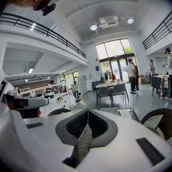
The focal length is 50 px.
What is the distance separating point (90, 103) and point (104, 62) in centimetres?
376.9

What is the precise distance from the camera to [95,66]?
177.17 inches

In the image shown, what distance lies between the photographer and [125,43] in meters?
2.983

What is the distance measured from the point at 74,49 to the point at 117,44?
3.925m

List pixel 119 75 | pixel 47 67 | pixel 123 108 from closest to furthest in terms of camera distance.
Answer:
pixel 123 108 → pixel 47 67 → pixel 119 75

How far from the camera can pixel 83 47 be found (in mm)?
4635

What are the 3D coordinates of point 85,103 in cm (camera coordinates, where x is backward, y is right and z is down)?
(-238.7, -4.4, 85.1)

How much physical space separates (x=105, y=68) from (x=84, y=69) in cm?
204.9

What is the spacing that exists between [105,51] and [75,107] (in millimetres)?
5113

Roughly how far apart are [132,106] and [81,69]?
4978 mm

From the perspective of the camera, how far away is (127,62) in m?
3.345

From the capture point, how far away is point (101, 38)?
131.33 inches

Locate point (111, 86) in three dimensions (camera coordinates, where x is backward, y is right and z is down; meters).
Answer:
(-1.662, 0.899, 0.009)

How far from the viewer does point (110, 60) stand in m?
3.961

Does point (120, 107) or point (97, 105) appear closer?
point (120, 107)

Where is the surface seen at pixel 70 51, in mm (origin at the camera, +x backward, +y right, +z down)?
(-2232, -804, -1717)

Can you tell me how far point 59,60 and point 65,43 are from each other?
1110mm

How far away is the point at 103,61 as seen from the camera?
4.235 m

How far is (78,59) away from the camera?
9.966ft

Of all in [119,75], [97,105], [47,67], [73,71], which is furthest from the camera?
[73,71]

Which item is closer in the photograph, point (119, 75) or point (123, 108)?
point (123, 108)

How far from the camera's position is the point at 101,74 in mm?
4343

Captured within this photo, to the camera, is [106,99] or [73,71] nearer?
[106,99]
